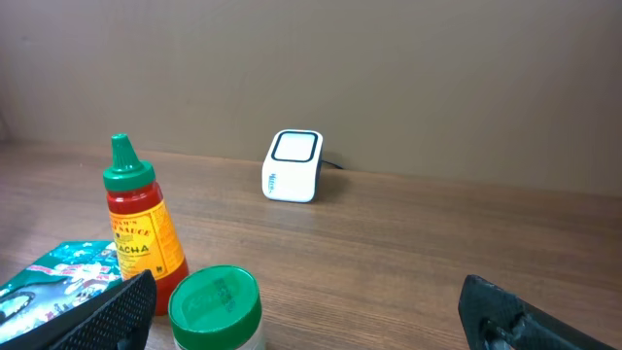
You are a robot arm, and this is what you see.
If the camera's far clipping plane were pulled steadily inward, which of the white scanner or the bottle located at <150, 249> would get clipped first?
the white scanner
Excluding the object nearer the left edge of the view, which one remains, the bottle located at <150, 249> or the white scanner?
the white scanner
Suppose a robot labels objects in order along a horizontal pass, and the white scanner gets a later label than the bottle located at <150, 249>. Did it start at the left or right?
left
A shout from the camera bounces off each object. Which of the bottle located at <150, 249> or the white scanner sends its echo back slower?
the white scanner
